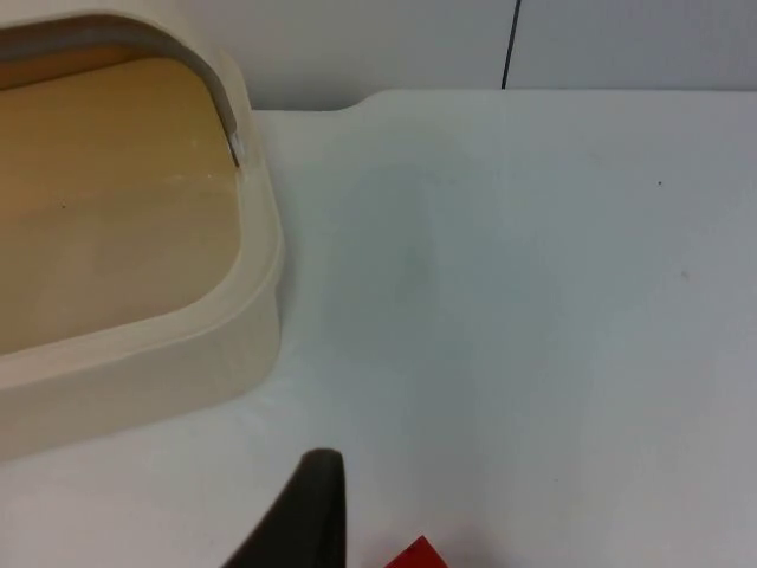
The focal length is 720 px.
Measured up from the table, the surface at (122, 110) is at 10.2 cm.
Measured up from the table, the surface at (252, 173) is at 14.2 cm.
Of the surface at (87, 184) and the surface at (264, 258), the surface at (87, 184) is lower.
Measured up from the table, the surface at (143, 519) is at 0.0 cm.
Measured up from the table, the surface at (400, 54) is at 3.9 cm.
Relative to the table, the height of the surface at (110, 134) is 7.7 cm.
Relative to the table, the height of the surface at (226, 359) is 7.4 cm.
